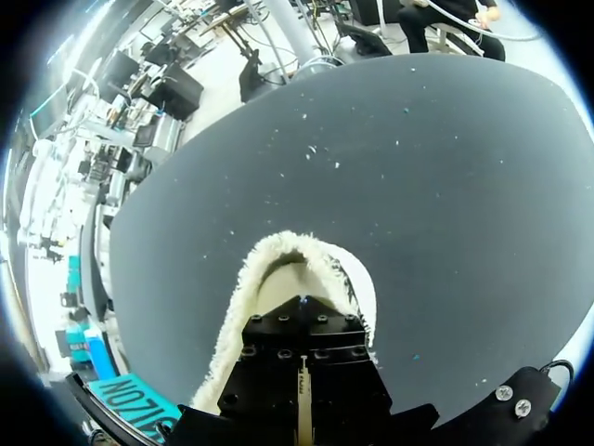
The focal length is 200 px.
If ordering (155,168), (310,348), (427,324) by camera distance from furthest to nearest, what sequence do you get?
1. (155,168)
2. (427,324)
3. (310,348)

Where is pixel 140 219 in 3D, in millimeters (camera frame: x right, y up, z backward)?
(-249, 13, -226)

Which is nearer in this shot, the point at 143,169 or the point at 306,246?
the point at 306,246

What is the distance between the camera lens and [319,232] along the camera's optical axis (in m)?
0.132

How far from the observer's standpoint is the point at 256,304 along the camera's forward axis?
9.7cm

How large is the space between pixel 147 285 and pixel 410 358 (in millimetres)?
306

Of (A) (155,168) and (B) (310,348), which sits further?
(A) (155,168)

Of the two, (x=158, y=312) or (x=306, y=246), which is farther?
(x=158, y=312)

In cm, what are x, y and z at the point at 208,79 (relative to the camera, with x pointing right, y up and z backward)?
(-104.8, 165.3, -152.5)

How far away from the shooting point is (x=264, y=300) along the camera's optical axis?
0.334 ft

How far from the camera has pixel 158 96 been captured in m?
1.129

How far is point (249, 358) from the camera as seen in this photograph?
65mm

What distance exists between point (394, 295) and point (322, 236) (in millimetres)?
63

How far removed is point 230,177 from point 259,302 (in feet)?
0.384

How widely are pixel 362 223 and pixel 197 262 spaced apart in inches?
5.91

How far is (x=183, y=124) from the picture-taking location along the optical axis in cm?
146.2

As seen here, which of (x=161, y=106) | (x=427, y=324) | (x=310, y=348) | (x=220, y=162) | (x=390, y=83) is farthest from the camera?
(x=161, y=106)

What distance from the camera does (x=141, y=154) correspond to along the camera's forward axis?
3.923 ft

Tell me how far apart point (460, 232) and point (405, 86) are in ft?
0.437

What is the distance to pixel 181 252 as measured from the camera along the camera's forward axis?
17.7 cm

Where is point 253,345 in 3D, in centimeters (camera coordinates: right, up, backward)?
(-2.1, -5.1, -7.2)

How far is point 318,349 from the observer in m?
0.070

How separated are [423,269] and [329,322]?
7.2 centimetres
